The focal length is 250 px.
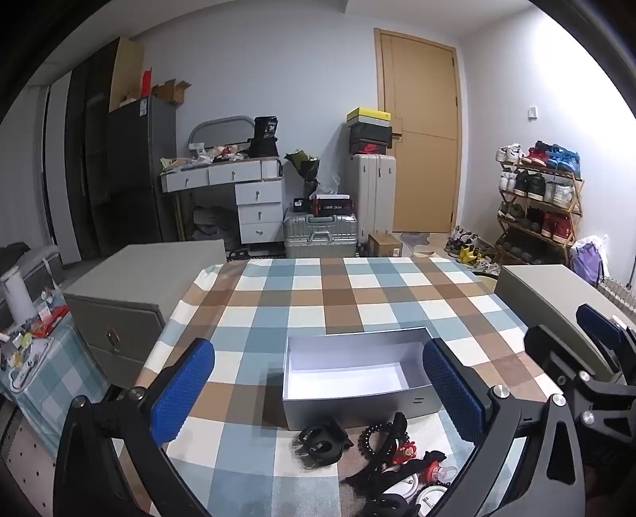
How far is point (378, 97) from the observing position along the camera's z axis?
1.75 metres

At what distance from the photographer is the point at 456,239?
6.497 feet

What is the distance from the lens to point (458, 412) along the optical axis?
6.7cm

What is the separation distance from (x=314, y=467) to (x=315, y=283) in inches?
15.45

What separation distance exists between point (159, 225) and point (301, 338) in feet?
6.22

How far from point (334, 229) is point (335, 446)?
4.672 ft

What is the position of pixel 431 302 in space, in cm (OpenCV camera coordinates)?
(23.1, 6.2, 45.9)

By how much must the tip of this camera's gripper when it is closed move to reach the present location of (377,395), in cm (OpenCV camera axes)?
(5.6, 8.3, 7.6)

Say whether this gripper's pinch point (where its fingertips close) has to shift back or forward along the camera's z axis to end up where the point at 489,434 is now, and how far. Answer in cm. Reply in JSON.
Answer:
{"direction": "back", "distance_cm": 8.6}

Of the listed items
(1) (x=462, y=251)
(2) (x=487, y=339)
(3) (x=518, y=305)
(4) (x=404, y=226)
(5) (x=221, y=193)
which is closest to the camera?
(2) (x=487, y=339)

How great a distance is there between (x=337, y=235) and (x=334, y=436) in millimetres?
1422

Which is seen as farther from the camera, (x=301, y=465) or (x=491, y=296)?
(x=491, y=296)

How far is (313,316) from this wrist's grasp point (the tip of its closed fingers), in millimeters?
302

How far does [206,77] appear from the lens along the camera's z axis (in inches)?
60.14

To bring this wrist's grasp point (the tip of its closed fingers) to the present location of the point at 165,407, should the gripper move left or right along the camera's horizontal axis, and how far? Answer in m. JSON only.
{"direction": "left", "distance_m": 0.050}

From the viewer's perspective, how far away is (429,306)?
447 mm

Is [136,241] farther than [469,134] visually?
No

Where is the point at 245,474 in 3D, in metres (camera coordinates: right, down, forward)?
(-0.073, 0.204, 0.176)

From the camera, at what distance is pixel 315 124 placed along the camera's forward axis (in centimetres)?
184.0

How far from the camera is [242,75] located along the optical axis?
1.57 meters

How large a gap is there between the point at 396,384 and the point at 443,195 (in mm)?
2417

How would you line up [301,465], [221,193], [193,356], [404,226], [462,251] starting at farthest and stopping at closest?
[404,226] > [221,193] > [462,251] > [301,465] > [193,356]

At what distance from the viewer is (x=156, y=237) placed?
1674mm

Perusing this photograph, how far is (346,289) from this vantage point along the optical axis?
516 millimetres

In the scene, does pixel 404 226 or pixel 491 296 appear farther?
pixel 404 226

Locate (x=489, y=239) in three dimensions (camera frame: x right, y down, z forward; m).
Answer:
(1.572, -0.300, 1.850)

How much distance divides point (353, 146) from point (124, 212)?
6.555ft
